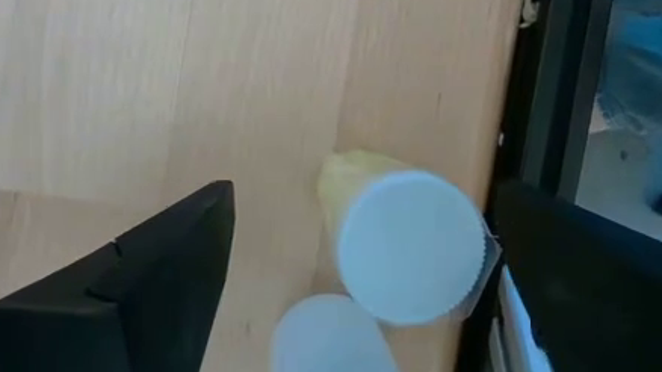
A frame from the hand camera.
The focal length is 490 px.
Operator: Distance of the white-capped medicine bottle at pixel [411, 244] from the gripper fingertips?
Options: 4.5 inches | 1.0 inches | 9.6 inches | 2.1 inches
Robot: 1.0 inches
